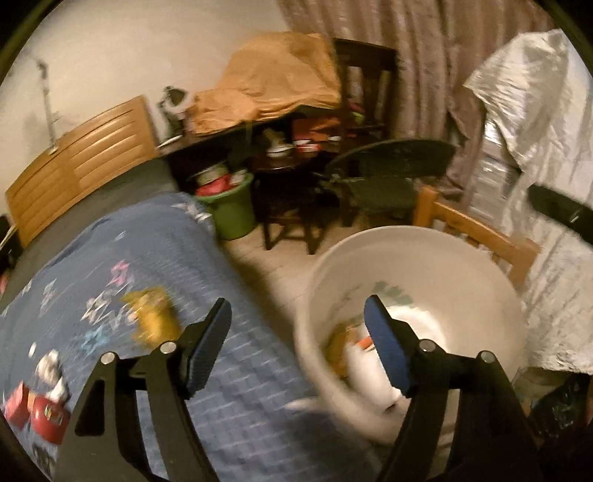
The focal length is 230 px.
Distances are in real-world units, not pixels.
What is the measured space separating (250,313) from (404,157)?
1.978 ft

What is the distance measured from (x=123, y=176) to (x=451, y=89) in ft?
6.377

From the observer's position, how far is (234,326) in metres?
0.235

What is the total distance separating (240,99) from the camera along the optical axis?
3.690ft

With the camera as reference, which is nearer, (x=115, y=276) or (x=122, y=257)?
(x=115, y=276)

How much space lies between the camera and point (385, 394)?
0.237m

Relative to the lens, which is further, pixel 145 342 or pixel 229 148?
pixel 229 148

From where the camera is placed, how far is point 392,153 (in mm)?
580

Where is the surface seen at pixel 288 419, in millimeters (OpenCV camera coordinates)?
(-9, 144, 147)

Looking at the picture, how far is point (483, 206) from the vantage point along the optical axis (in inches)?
21.91

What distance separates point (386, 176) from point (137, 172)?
4.588 feet

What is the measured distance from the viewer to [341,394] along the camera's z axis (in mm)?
141

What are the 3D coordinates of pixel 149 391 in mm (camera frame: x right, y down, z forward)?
(-46, 44, 47)

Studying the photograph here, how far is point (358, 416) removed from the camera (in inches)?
5.02

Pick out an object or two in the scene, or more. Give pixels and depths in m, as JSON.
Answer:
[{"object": "white bucket", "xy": [426, 237], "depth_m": 0.276}, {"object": "crumpled yellow wrapper", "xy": [152, 319], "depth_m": 0.196}, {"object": "blue quilt", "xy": [111, 282], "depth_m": 0.310}]

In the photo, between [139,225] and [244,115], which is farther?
[244,115]

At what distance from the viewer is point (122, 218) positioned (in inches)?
20.88

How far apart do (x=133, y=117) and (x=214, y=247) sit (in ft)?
5.092
